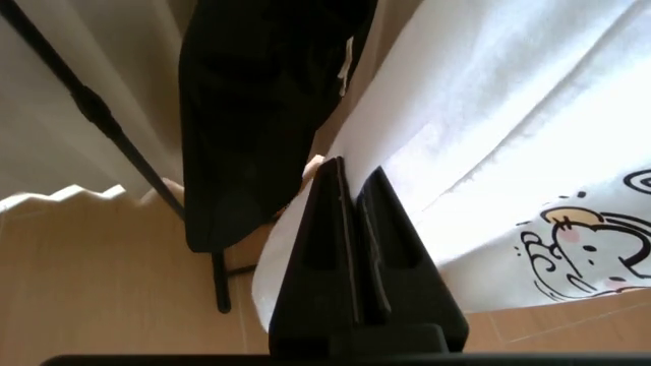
Input: Estimate how far the spot at pixel [215, 289] lies from the spot at pixel [131, 263] in the physical scene.
Output: They're about 332 millimetres apart.
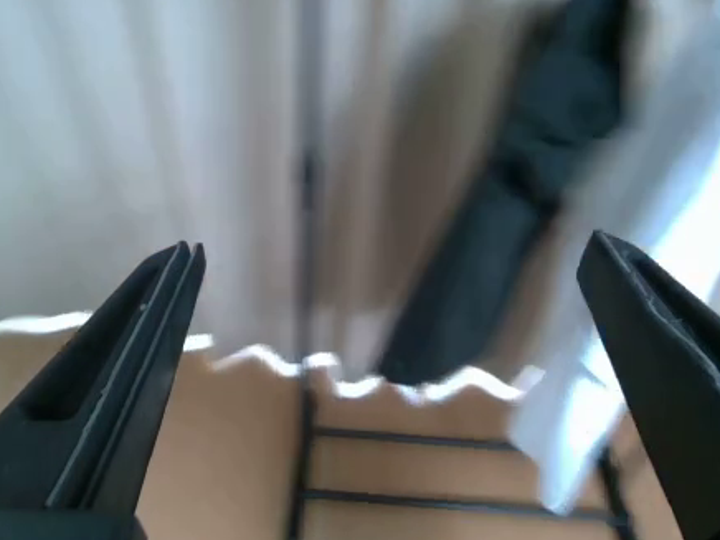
Input: Estimate how far the spot at pixel [172, 466] lies from the spot at pixel [17, 121] in the physical scene.
Output: They're about 825 millimetres apart.
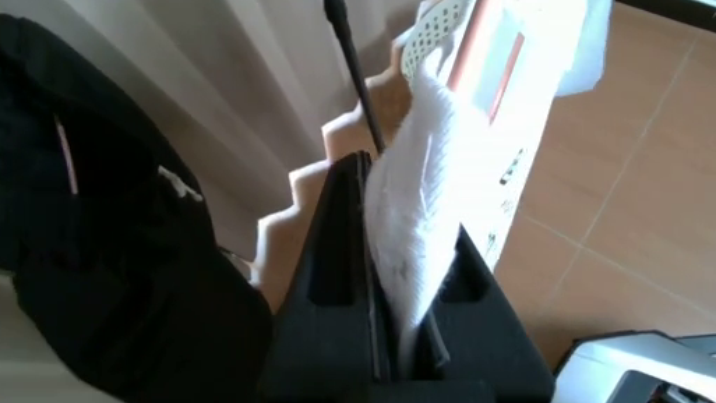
Input: Estimate how far the spot at pixel [658, 17] lies from the spot at pixel [314, 17] in the physical scene.
Output: They're about 1076 millimetres apart.
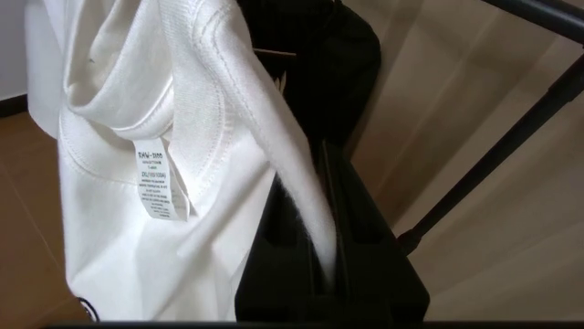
Input: Estimate how far the spot at pixel [540, 234] lies from the spot at pixel [486, 94] in the physical scene.
Output: They're about 325 millimetres apart.
